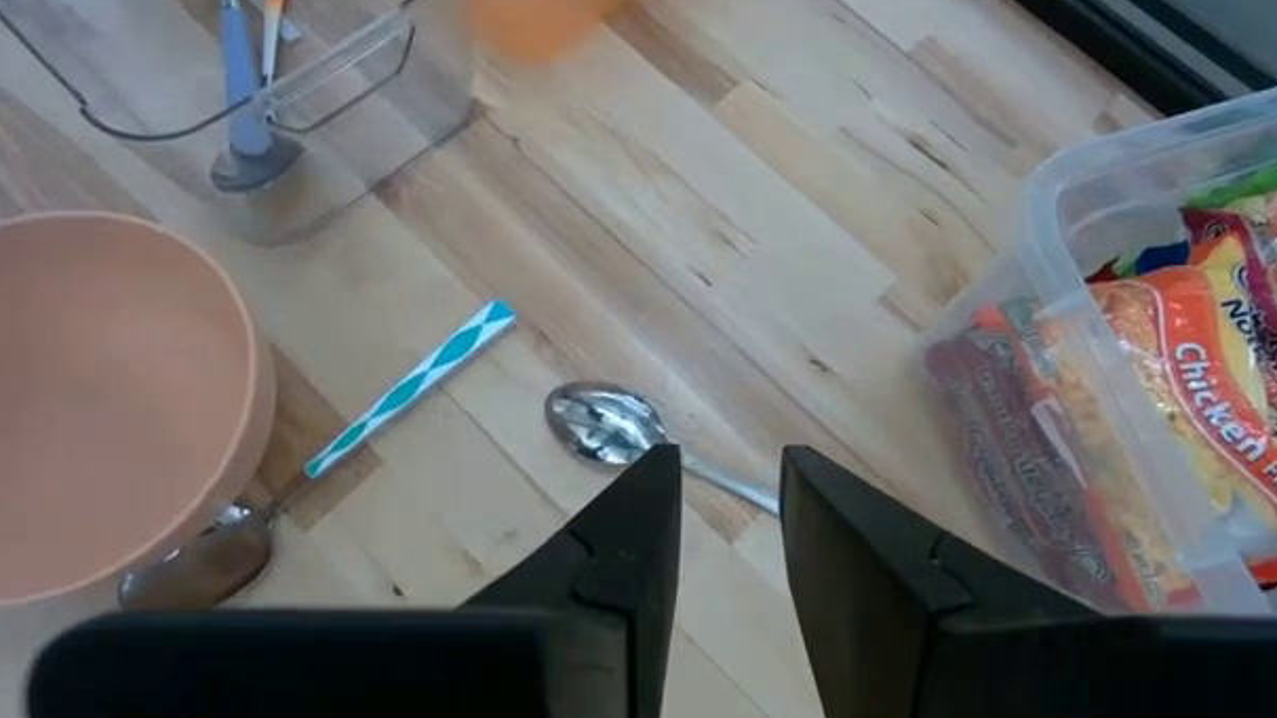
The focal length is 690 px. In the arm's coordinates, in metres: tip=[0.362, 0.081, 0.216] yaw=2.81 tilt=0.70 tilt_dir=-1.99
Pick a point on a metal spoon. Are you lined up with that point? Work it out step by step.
Metal spoon: pixel (601, 420)
Spot straight below the gripper: (655, 554)
Gap right in the picture ≈ -0.028 m
Gap up in the picture ≈ 0.063 m
Picture right, in the arm's axes = (cos(yaw), sin(yaw)) = (cos(2.81), sin(2.81)) = (-0.946, 0.326)
Picture up, in the arm's axes = (-sin(yaw), cos(yaw)) = (-0.326, -0.946)
Move = gap right * picture right + gap up * picture up = -0.028 * (-0.946, 0.326) + 0.063 * (-0.326, -0.946) = (0.006, -0.069) m
Target = tip + move = (0.362, 0.081) + (0.006, -0.069) = (0.368, 0.012) m
Distance to move = sqrt(0.006^2 + (-0.069)^2) = 0.069 m
Lined up (within 0.02 m)? 0.069 >= 0.02, so no
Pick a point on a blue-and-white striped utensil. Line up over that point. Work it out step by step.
Blue-and-white striped utensil: pixel (418, 384)
Spot straight below the gripper: (655, 554)
Gap right in the picture ≈ -0.116 m
Gap up in the picture ≈ 0.076 m
Picture right, in the arm's axes = (cos(yaw), sin(yaw)) = (cos(2.81), sin(2.81)) = (-0.946, 0.326)
Picture up, in the arm's axes = (-sin(yaw), cos(yaw)) = (-0.326, -0.946)
Move = gap right * picture right + gap up * picture up = -0.116 * (-0.946, 0.326) + 0.076 * (-0.326, -0.946) = (0.085, -0.110) m
Target = tip + move = (0.362, 0.081) + (0.085, -0.110) = (0.447, -0.029) m
Distance to move = sqrt(0.085^2 + (-0.110)^2) = 0.139 m
Lined up before moving (within 0.02 m)? 0.139 >= 0.02, so no
